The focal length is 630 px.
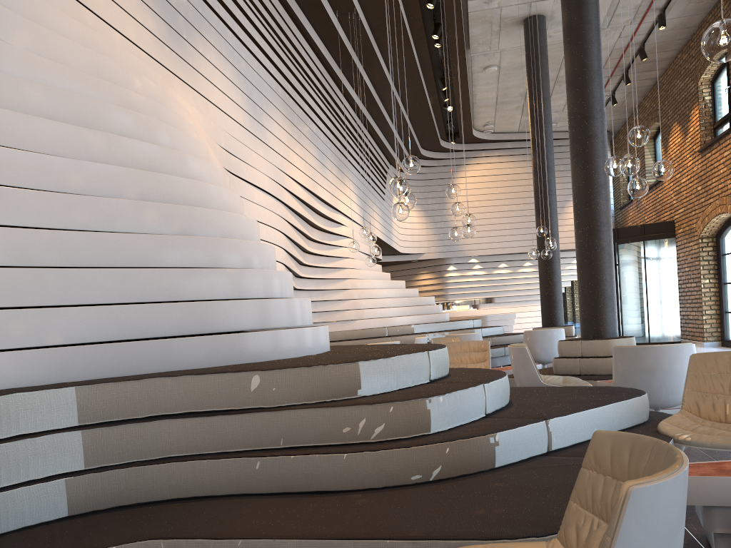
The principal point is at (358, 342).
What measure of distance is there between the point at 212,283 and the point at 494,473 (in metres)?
1.77

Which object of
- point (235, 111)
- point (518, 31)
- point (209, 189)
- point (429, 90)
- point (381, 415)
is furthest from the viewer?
point (429, 90)

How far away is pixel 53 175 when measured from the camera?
296 cm

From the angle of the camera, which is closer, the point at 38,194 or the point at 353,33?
the point at 38,194

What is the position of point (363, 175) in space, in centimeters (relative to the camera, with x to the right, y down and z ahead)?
(11, -337, 1274)

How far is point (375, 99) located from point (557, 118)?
703 centimetres

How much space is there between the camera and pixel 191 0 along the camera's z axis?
17.0ft

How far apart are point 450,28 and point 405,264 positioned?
9.57 meters

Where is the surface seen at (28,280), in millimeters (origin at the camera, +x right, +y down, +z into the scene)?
(-1455, -274, 2781)

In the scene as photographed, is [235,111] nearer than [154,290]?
No

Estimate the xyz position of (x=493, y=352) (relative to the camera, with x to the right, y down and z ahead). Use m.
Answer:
(2.48, 0.18, 11.53)

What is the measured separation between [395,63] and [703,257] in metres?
7.25

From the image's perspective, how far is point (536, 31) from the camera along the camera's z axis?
10668mm

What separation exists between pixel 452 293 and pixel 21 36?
17024 mm

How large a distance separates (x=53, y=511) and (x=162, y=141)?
7.13ft

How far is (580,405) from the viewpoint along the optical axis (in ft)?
11.1

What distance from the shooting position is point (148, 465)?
2.69 metres

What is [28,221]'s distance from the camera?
2.83m

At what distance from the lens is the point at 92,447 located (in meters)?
2.63

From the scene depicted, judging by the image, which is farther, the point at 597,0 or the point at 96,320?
the point at 597,0

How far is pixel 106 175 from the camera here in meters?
3.17

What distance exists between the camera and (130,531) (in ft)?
7.72

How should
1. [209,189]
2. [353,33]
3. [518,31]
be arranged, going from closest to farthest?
[209,189] → [353,33] → [518,31]
